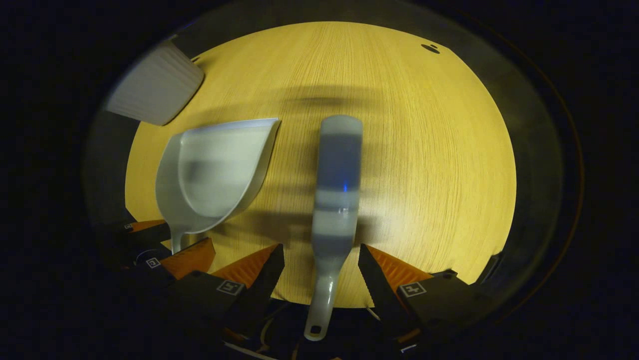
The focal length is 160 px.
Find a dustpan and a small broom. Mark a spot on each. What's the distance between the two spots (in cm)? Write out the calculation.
Dustpan: at (214, 175), depth ≈ 19.2 cm
Small broom: at (338, 175), depth ≈ 13.5 cm
Difference in the image plane ≈ 16.7 cm
Depth difference = 19.2 − 13.5 = 5.7 cm
Straight-line distance = √(difference in the image plane² + depth difference²) = √(16.7² + 5.7²) = 17.6 cm
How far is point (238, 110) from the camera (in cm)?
19.8
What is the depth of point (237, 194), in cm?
18.6
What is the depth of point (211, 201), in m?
0.190
